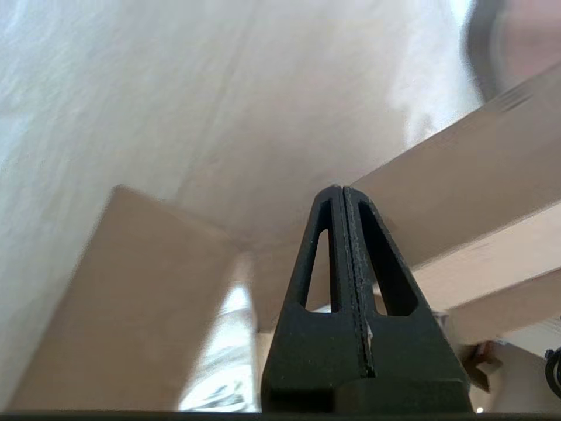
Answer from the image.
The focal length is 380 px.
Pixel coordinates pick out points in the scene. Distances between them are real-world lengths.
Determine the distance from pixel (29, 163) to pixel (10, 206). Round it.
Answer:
3 centimeters
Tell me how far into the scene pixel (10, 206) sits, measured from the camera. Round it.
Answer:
24 centimeters
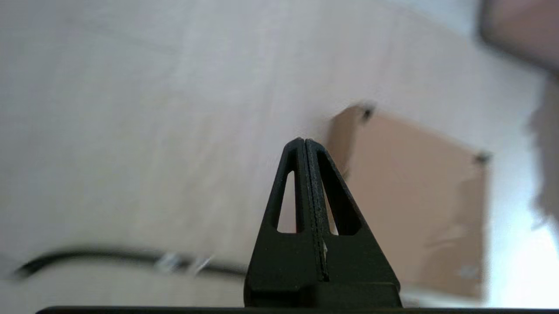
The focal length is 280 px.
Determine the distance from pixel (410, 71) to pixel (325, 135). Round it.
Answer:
31 centimeters
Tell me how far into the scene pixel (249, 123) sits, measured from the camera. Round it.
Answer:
63 centimeters
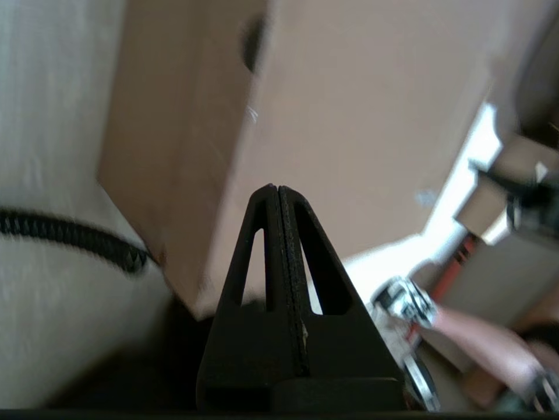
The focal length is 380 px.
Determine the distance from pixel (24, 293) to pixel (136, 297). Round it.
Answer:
13 centimeters
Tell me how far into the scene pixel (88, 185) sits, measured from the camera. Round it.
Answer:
32 centimeters
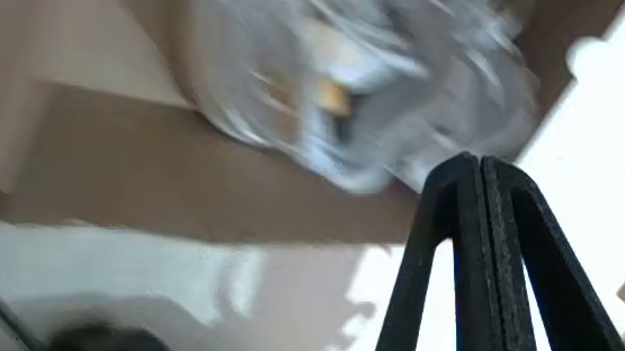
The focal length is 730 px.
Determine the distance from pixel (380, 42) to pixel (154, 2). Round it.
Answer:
12 centimeters
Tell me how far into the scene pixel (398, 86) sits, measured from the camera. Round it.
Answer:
37 centimeters
